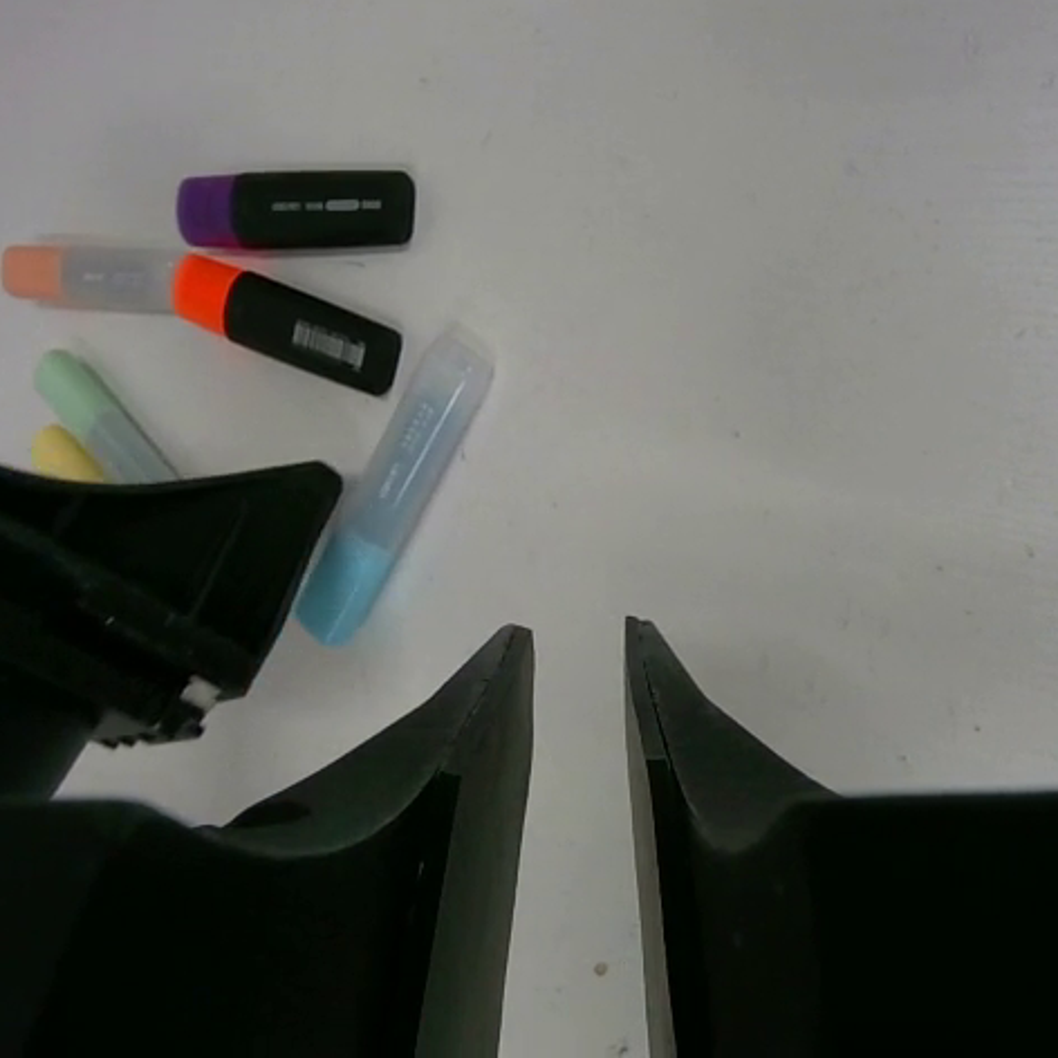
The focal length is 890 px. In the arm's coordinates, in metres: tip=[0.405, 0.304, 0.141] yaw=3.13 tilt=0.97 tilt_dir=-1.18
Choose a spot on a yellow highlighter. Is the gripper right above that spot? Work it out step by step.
Yellow highlighter: pixel (59, 458)
Where the gripper would land: (789, 589)
Gap right in the image ≈ -0.319 m
Gap up in the image ≈ 0.049 m
Image right, in the arm's axes = (cos(yaw), sin(yaw)) = (cos(3.13), sin(3.13)) = (-1.000, 0.012)
Image up, in the arm's axes = (-sin(yaw), cos(yaw)) = (-0.012, -1.000)
Move = gap right · image right + gap up · image up = -0.319 · (-1.000, 0.012) + 0.049 · (-0.012, -1.000) = (0.318, -0.053) m
Goal = tip + move = (0.405, 0.304) + (0.318, -0.053) = (0.723, 0.251) m
Length of the move = √(0.318² + (-0.053)²) = 0.322 m
Lined up (within 0.02 m)? 0.322 ≥ 0.02, so no
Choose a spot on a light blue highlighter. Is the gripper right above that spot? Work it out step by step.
Light blue highlighter: pixel (449, 386)
Where the gripper would land: (789, 589)
Gap right in the image ≈ -0.109 m
Gap up in the image ≈ 0.064 m
Image right, in the arm's axes = (cos(yaw), sin(yaw)) = (cos(3.13), sin(3.13)) = (-1.000, 0.012)
Image up, in the arm's axes = (-sin(yaw), cos(yaw)) = (-0.012, -1.000)
Move = gap right · image right + gap up · image up = -0.109 · (-1.000, 0.012) + 0.064 · (-0.012, -1.000) = (0.108, -0.065) m
Goal = tip + move = (0.405, 0.304) + (0.108, -0.065) = (0.513, 0.239) m
Length of the move = √(0.108² + (-0.065)²) = 0.126 m
Lined up (within 0.02 m)? 0.126 ≥ 0.02, so no
